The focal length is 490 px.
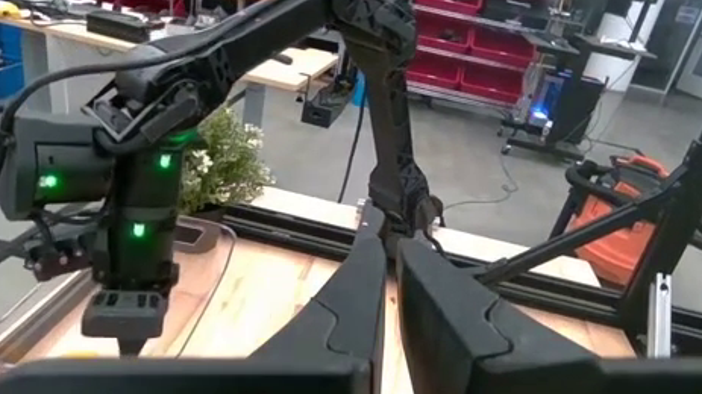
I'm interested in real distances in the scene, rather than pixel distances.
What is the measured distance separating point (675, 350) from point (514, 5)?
12.902 ft

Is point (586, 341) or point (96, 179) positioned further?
point (586, 341)

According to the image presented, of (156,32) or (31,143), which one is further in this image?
(156,32)

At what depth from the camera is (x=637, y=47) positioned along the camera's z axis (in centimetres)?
347.4

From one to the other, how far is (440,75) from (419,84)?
0.671 ft

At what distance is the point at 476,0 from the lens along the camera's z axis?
13.555 ft

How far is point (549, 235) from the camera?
2798 millimetres

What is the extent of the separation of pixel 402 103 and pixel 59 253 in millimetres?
393

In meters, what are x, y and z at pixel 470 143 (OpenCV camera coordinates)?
(0.975, -0.442, 4.001)

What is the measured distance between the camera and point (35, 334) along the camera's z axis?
0.53 meters

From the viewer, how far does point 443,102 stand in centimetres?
452.9

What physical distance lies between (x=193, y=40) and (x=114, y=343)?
0.35 meters

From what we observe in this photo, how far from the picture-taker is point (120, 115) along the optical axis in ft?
1.23

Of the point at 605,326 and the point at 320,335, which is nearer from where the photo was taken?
the point at 320,335

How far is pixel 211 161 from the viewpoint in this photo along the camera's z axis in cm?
61.7

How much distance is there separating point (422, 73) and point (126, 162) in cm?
425.7

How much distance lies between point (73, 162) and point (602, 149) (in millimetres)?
4119

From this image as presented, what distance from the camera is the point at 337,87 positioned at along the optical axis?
2.49 meters

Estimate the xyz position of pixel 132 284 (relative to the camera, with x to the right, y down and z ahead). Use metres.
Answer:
(-0.178, 0.071, 0.400)

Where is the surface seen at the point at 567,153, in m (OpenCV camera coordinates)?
(1.697, -0.341, 3.839)

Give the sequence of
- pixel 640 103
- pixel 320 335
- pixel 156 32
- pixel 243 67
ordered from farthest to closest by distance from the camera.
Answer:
pixel 640 103, pixel 156 32, pixel 243 67, pixel 320 335

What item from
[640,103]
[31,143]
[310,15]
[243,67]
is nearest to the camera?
[31,143]

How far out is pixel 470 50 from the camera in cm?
426.3
